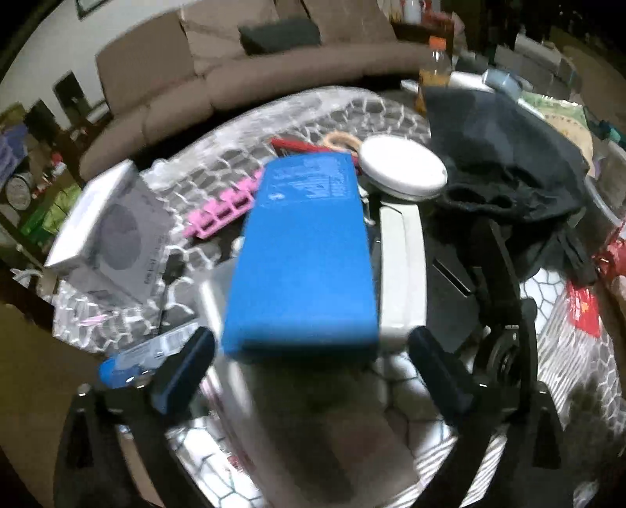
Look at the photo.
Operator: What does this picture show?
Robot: A gripper's two black fingers reach over a cluttered table covered with boxes, cloth and other household items, with a sofa behind it.
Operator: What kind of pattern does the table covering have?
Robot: A grey and white pebble-like pattern
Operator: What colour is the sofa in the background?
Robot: The sofa is brown.
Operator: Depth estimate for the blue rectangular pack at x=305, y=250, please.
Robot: Around 13.0 cm.
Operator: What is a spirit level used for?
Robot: It is used to check whether a surface is perfectly horizontal or vertical.
